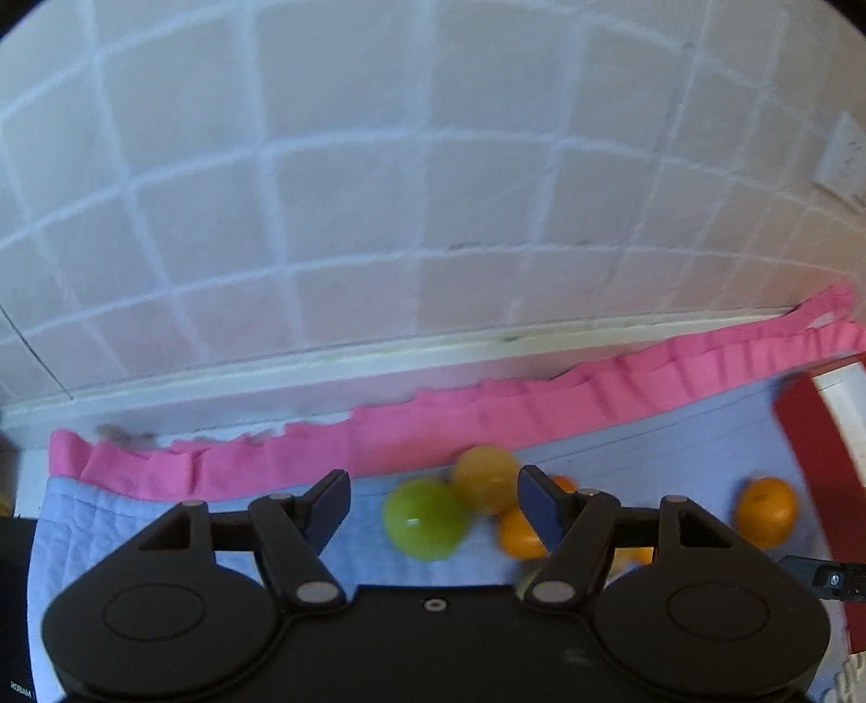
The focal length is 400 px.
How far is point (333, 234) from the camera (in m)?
0.20
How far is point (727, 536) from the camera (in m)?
0.07
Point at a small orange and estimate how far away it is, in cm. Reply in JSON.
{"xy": [765, 516], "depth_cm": 20.4}
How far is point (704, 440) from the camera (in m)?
0.28
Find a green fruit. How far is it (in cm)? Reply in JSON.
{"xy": [425, 516], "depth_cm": 20.1}
